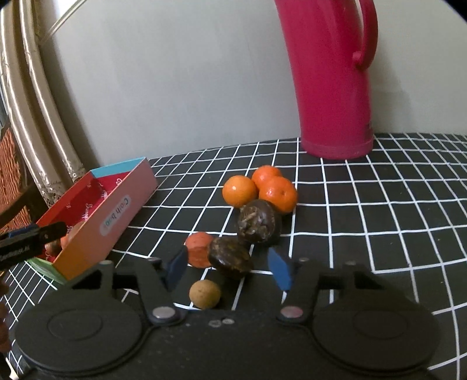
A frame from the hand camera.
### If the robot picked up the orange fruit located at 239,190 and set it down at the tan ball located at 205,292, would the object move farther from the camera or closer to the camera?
Closer.

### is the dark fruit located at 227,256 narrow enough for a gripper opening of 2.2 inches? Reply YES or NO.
YES.

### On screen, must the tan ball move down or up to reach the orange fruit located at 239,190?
Up.

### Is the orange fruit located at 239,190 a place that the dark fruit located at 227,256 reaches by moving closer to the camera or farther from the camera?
Farther.

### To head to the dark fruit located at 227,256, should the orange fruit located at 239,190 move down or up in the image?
Down.

